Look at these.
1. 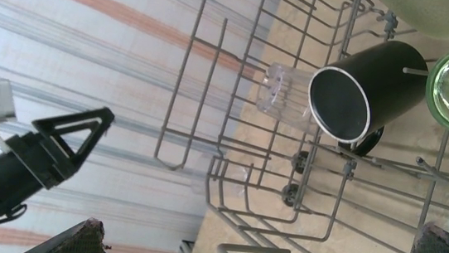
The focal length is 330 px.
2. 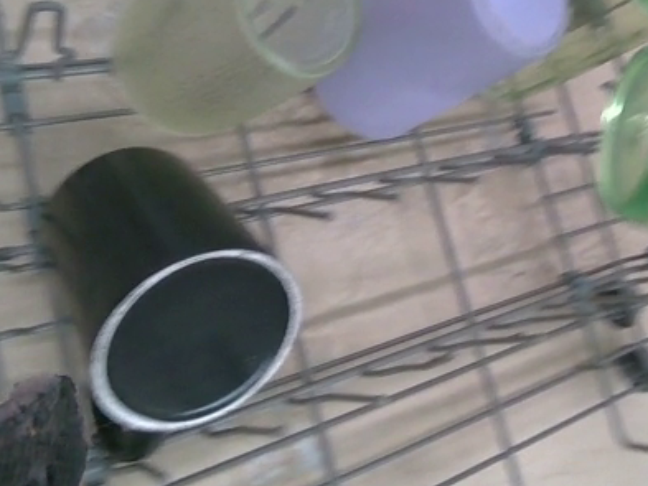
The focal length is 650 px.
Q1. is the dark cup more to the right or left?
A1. Left

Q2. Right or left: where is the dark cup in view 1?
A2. Right

